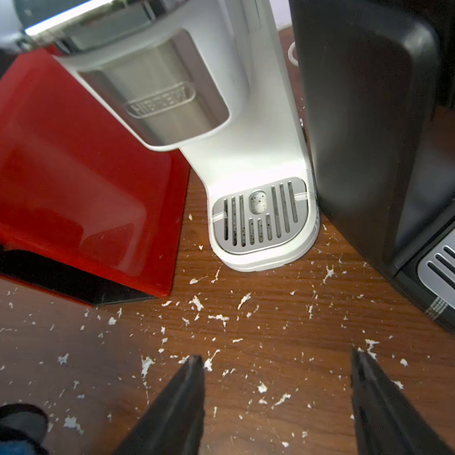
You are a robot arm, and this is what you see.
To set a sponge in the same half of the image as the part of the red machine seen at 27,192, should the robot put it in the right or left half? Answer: left
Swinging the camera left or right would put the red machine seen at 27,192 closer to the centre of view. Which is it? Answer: left
